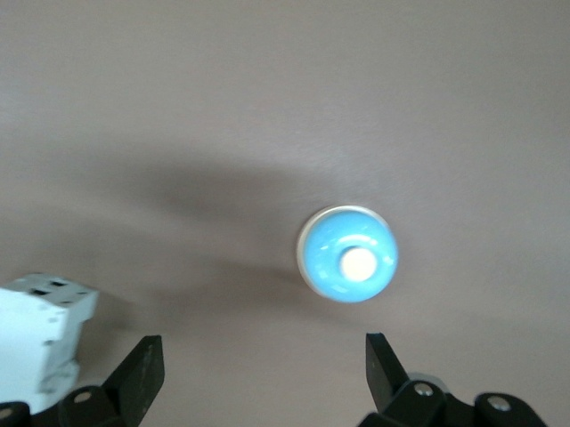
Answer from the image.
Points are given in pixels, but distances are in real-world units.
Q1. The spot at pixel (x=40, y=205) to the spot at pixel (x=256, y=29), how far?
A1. 7.3 inches

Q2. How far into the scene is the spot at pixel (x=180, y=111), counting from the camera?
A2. 8.9 inches

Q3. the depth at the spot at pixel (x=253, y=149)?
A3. 9.0 inches

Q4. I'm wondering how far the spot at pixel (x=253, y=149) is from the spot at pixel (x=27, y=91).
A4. 5.9 inches

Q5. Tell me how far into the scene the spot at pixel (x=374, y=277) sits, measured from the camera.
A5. 8.0 inches

